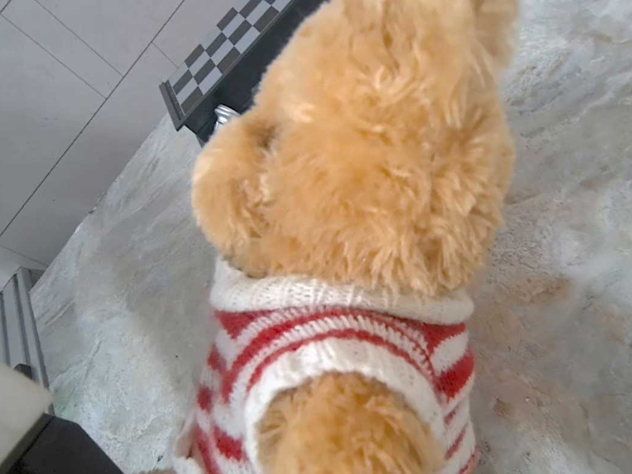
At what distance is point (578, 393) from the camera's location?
0.157 meters

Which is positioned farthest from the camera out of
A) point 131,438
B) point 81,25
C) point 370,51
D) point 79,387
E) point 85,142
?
point 85,142

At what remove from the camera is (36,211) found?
0.653 m

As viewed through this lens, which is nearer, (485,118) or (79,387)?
(485,118)

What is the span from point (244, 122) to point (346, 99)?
0.034m

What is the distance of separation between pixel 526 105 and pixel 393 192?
19.8cm

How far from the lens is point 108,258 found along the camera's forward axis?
0.512m

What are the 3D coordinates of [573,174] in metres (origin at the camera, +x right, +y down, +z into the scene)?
(0.142, -0.032, 0.208)

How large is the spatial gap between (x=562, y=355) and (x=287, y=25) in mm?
396

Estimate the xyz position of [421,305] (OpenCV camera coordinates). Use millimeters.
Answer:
(29, 18, 106)

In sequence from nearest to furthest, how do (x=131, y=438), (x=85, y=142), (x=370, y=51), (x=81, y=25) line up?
(x=370, y=51), (x=131, y=438), (x=81, y=25), (x=85, y=142)

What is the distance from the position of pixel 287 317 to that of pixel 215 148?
0.166ft

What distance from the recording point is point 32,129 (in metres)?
0.623

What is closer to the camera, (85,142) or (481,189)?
(481,189)

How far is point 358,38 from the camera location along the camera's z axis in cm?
10.6

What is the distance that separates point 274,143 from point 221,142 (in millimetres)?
16

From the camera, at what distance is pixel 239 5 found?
0.523 metres

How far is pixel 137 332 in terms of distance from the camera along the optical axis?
0.402m

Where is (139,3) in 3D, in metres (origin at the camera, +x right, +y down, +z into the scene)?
(-0.224, -0.286, 0.632)

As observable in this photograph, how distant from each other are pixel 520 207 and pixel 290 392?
181mm

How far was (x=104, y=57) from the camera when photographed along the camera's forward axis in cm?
63.4

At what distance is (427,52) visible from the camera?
0.328 ft

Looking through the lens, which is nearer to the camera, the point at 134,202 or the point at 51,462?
the point at 51,462
